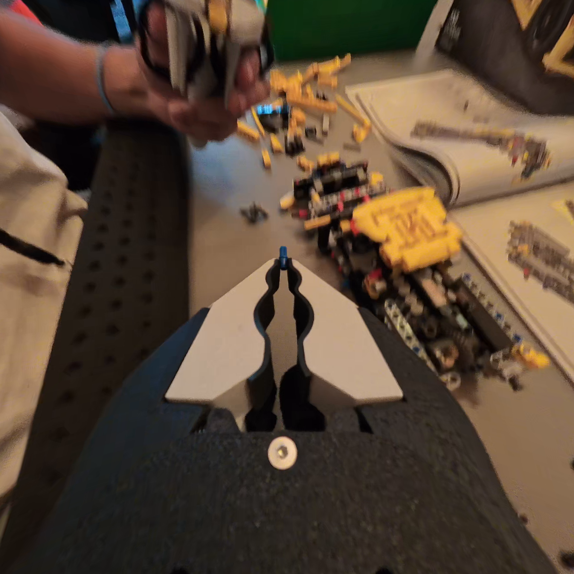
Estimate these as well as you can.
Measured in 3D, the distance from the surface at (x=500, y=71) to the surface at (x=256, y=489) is 58 centimetres.
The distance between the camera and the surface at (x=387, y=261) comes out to 16 centimetres.
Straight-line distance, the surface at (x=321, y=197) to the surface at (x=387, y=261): 12 centimetres.
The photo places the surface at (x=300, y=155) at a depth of 31 centimetres.
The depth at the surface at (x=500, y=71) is 36 centimetres.
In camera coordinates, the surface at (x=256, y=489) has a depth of 4 centimetres.
